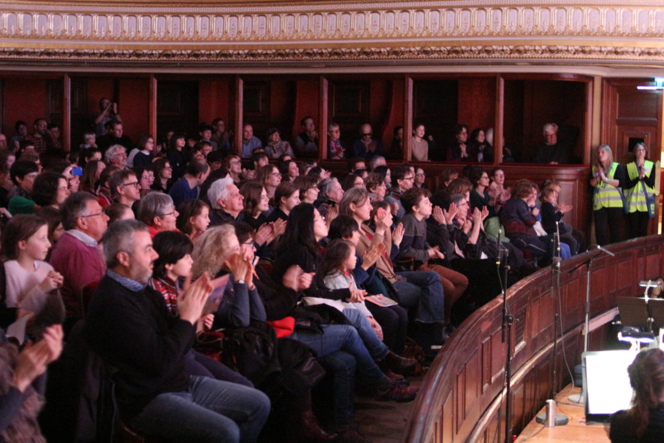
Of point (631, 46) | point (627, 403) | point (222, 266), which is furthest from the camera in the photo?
point (631, 46)

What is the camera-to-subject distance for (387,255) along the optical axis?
6.96 m

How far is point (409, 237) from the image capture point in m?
7.52

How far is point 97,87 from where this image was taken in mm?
13570

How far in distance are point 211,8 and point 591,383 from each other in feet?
24.6

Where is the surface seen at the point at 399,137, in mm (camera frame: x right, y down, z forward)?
(848, -1057, 12086)

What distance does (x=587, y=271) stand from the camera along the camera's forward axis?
7840 millimetres

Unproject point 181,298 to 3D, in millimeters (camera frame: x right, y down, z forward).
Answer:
(-609, 313, 3877)

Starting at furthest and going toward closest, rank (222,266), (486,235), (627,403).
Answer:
(486,235), (627,403), (222,266)

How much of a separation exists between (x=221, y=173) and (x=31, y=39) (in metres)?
5.48

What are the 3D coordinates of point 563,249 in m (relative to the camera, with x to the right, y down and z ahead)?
(2.27, 0.27, 9.40)

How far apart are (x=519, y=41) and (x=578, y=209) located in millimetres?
2121

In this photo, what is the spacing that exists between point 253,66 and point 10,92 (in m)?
3.83

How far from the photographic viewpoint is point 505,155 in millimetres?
11875

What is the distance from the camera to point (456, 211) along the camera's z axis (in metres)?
8.08

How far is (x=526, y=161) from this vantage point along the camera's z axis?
12.6 metres

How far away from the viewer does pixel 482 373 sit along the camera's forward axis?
17.1ft

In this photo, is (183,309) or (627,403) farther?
(627,403)

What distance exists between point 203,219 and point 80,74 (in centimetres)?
763

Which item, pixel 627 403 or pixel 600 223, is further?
pixel 600 223

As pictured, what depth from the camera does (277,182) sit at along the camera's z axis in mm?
8227

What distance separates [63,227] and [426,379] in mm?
2176
